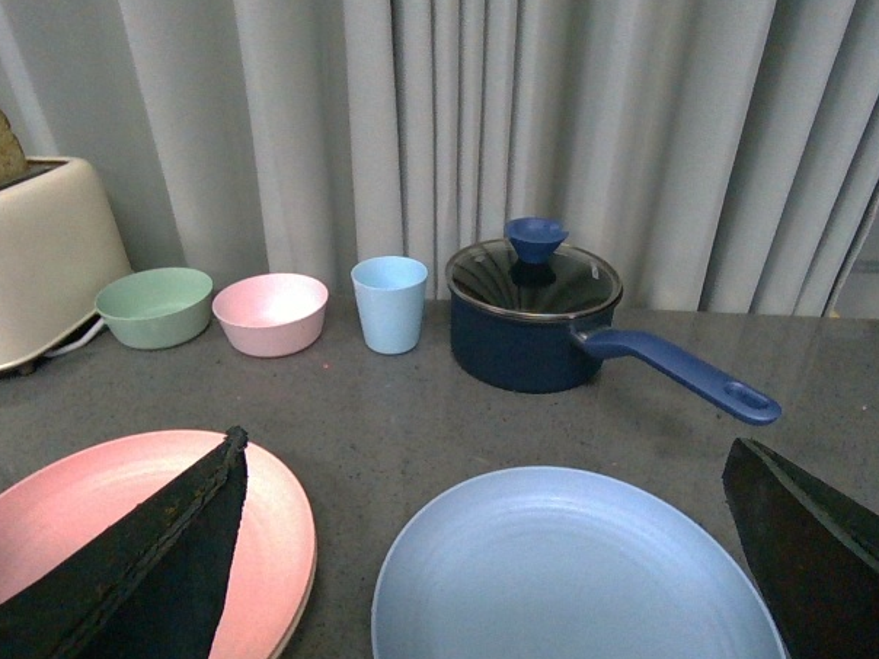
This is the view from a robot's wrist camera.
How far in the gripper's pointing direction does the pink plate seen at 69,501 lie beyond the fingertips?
around 21.3 cm
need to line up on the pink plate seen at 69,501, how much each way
left: 26.6 cm / down: 24.2 cm
